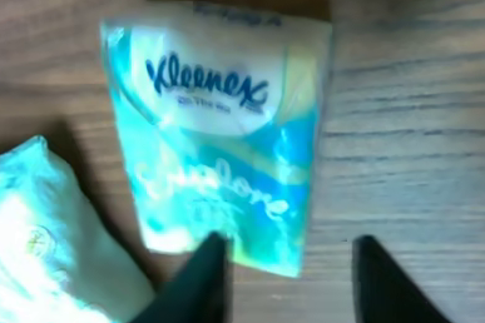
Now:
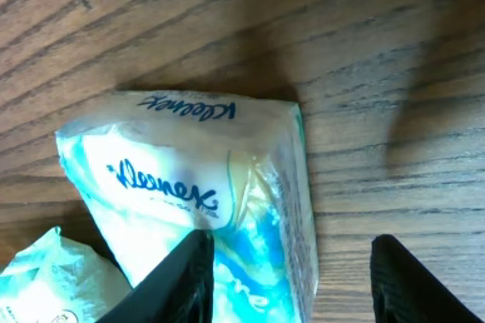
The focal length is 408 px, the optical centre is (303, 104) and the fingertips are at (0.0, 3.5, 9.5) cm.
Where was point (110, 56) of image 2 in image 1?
out of view
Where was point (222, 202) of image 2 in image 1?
[271, 96]
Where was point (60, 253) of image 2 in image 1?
[42, 163]
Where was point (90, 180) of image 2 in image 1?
[127, 76]
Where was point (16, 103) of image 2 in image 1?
out of view
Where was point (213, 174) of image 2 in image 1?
[268, 68]
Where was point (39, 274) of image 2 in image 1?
[16, 183]
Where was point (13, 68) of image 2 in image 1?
out of view
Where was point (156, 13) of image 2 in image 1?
out of view
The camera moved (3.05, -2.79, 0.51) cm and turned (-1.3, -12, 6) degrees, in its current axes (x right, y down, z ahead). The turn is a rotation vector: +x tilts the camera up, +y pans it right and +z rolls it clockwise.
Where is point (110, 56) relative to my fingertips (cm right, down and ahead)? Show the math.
In image 1: out of view, so can't triangulate
Estimated depth ≈ 10.5 cm
Right of the camera = (x − centre x) × depth / focal length = (110 − 303) × 10.5 / 408 = -5.0 cm
Down from the camera = (y − centre y) × depth / focal length = (56 − 104) × 10.5 / 408 = -1.2 cm
Offset = (right, down, depth) − fingertips = (-5.0, -1.2, 10.5) − (0.0, 3.5, 9.5) = (-5.0, -4.7, 1.0) cm
Between the fingers? no
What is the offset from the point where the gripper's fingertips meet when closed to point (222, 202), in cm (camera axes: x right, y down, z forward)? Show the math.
In image 1: (271, 96)
Lens distortion: small
With the camera's turn undone = (271, 96) rotated by (1.3, 12, -6) degrees = (356, 86)
Disparity in x = 356 − 222 = 134 px
Pixels from centre = 356 − 303 = 53 px
Depth = (focal length × move right − pixels from centre × move ahead) / disparity = (408 × 3.05 − 53 × 0.51) / 134 = (1244.4 − 27.03) / 134 = 1217.37 / 134 = 9.1 cm
Right of the camera = (x − centre x) × depth / focal length = (222 − 303) × 9.1 / 408 = -1.8 cm
Down from the camera = (y − centre y) × depth / focal length = (202 − 104) × 9.1 / 408 = 2.2 cm
Offset = (right, down, depth) − fingertips = (-1.8, 2.2, 9.1) − (0.0, 3.5, 9.5) = (-1.8, -1.3, -0.4) cm
Between the fingers? maybe
